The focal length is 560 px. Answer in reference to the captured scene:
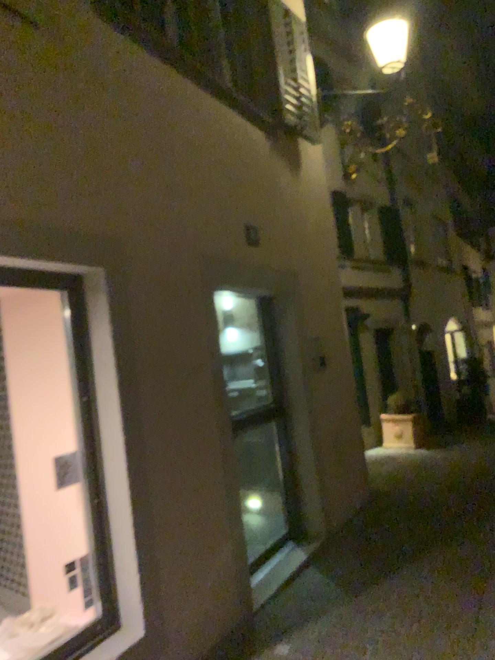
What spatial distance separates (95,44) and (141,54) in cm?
43

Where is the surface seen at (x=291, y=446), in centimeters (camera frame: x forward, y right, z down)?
(477, 38, 105)

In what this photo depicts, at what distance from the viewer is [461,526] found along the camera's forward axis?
4.70 meters

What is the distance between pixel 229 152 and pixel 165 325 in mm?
1618

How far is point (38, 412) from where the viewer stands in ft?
9.15

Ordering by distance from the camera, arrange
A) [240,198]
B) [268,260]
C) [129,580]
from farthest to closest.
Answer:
[268,260], [240,198], [129,580]

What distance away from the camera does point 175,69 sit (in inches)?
140

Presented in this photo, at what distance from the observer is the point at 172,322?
311cm

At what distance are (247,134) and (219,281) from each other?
4.54 ft

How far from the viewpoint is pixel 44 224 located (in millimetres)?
2340

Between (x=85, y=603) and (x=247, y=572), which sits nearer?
(x=85, y=603)

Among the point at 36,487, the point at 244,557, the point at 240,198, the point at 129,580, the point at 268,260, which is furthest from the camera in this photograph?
the point at 268,260

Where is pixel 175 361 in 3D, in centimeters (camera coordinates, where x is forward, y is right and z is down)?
(307, -39, 21)

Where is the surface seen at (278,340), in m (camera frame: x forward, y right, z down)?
(4.77, 0.27, 0.15)

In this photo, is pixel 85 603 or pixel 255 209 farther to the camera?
pixel 255 209

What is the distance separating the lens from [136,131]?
3012 mm

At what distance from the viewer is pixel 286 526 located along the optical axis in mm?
4680

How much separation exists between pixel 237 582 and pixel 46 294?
6.48ft

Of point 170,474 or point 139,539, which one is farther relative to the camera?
point 170,474

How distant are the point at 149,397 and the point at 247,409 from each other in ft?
6.68

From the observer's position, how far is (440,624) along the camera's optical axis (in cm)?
314

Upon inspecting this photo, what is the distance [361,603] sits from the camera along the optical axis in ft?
11.3

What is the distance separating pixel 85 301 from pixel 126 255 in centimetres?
31
